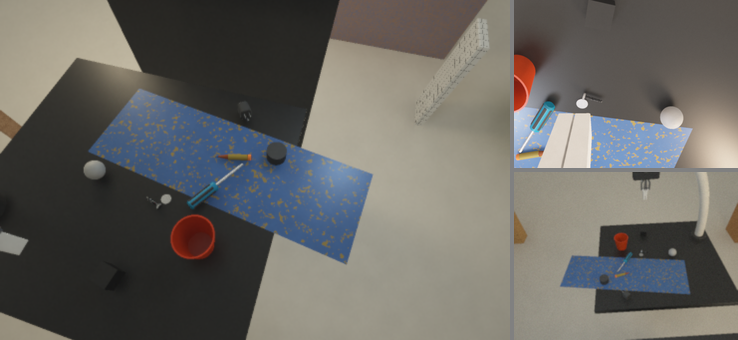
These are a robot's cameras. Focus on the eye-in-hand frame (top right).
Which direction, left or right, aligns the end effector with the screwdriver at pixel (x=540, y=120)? Left.
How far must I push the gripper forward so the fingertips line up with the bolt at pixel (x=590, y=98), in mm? 256 mm.
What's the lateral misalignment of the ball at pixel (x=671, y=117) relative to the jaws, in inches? Right: 5.4 in.
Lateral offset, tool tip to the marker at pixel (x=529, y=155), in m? Left: 0.168 m.
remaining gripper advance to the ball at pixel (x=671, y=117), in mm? 227 mm.
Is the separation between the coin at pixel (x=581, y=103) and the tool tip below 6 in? No.
